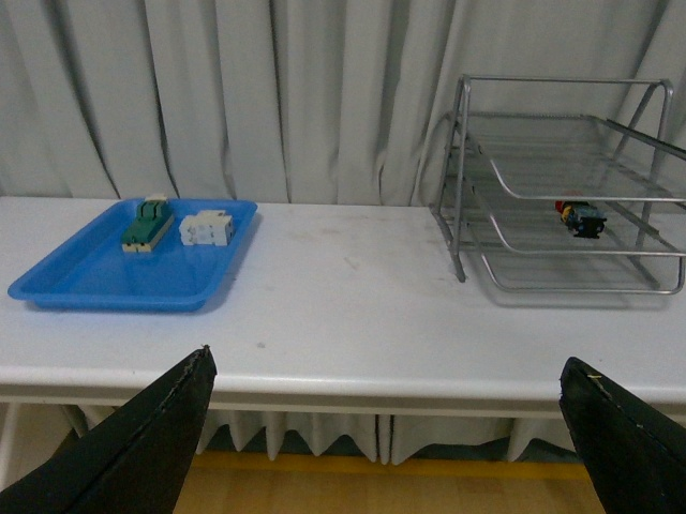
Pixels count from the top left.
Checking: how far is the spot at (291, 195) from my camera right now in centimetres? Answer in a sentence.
Seen from the camera, the spot at (291, 195) lies at a depth of 83.7 cm.

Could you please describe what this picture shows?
A white table in front of a grey curtain holds a blue tray with two small blocks on the left and a silver tiered rack with a small dark object on the right, with two black gripper fingers in the foreground.

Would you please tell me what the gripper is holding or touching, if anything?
Nothing

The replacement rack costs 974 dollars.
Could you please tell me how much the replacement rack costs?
974 dollars

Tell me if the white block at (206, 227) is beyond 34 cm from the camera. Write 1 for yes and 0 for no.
1

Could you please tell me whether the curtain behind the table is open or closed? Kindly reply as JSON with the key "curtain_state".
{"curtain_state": "closed"}

